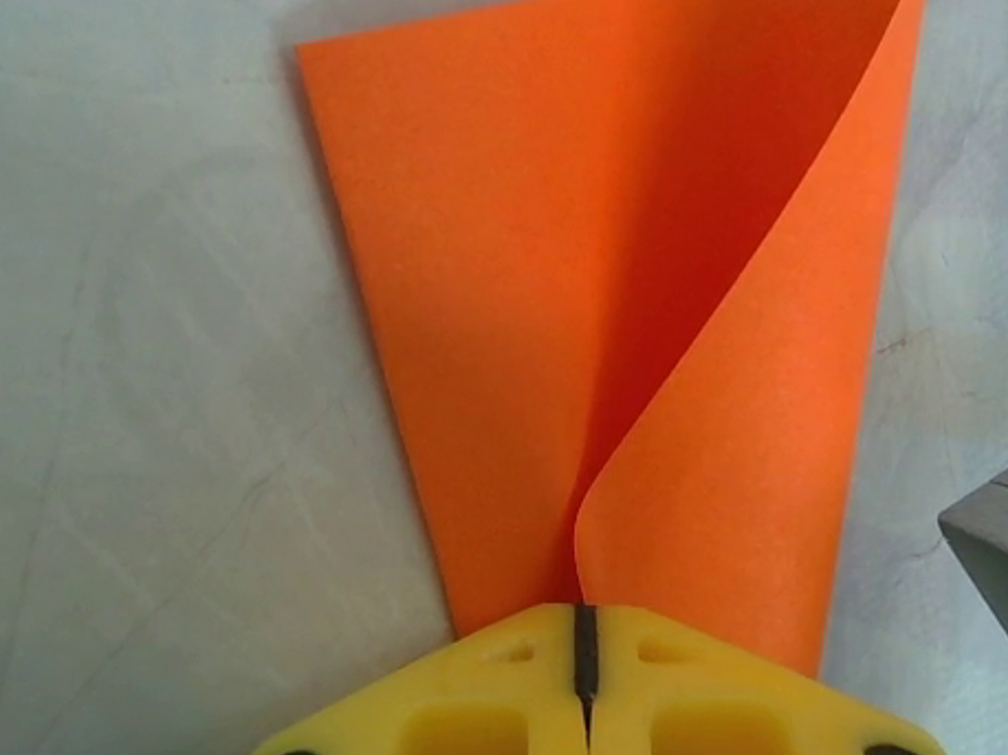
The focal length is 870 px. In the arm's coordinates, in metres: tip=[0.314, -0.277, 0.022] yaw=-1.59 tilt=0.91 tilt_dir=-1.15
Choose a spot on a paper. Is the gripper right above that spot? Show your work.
Paper: pixel (617, 304)
Spot straight below the gripper: (554, 641)
Gap right in the image ≈ 0.002 m
Gap up in the image ≈ 0.037 m
Image right, in the arm's axes = (cos(yaw), sin(yaw)) = (cos(-1.59), sin(-1.59)) = (-0.019, -1.000)
Image up, in the arm's axes = (-sin(yaw), cos(yaw)) = (1.000, -0.019)
Move = gap right × image right + gap up × image up = 0.002 × (-0.019, -1.000) + 0.037 × (1.000, -0.019) = (0.037, -0.003) m
Goal = tip + move = (0.314, -0.277) + (0.037, -0.003) = (0.351, -0.280) m
Length of the move = √(0.037² + (-0.003)²) = 0.037 m
Lined up (within 0.02 m)? 0.037 ≥ 0.02, so no
